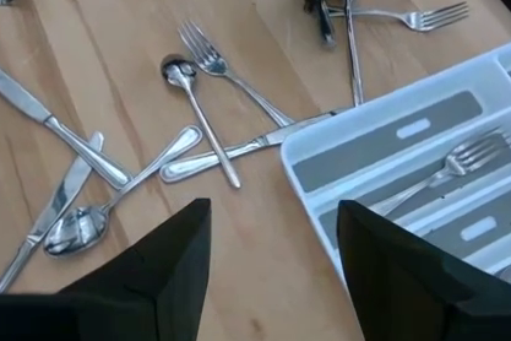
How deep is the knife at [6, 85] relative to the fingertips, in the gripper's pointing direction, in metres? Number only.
0.310
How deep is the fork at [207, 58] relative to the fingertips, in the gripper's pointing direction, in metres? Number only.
0.350
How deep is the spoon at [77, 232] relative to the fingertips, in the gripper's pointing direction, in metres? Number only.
0.202
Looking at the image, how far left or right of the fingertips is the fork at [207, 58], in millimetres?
left by 45
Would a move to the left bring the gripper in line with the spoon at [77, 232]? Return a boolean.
True
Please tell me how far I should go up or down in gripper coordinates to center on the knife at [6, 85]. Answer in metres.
down by 0.031
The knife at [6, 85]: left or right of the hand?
left
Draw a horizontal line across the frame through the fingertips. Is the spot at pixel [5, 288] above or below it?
Below
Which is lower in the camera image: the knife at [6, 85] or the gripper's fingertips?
The gripper's fingertips
